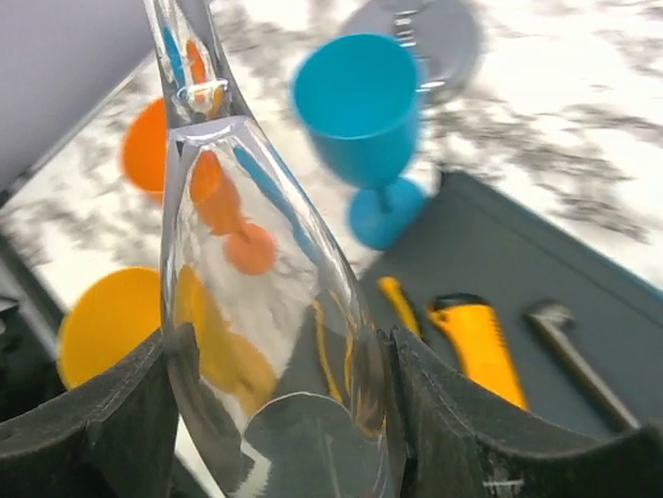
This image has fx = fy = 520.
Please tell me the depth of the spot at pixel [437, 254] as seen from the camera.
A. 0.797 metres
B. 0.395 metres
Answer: B
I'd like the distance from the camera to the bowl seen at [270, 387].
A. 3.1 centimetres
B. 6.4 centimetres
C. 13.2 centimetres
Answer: C
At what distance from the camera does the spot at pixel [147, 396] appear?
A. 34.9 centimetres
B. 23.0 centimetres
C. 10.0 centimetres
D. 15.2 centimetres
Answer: C
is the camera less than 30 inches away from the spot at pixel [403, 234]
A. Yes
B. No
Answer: A
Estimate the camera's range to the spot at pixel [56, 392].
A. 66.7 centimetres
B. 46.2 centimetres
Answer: B
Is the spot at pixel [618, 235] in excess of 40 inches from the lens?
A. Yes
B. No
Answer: B
